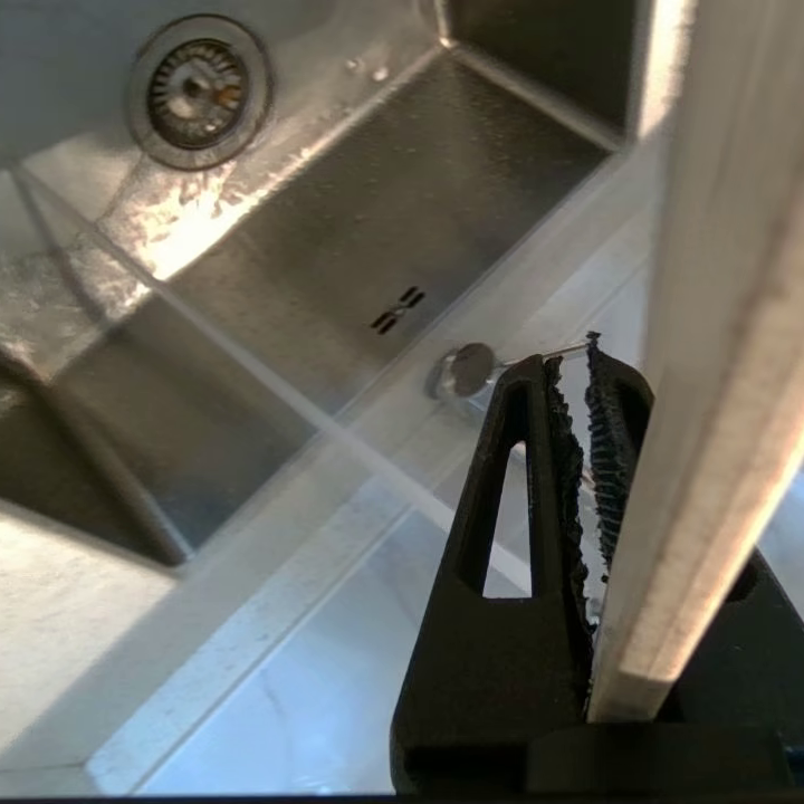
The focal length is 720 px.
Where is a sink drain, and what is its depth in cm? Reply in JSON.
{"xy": [199, 93], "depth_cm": 51.5}
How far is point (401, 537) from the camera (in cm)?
59.9
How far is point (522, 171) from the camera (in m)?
0.629
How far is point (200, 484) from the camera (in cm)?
53.4
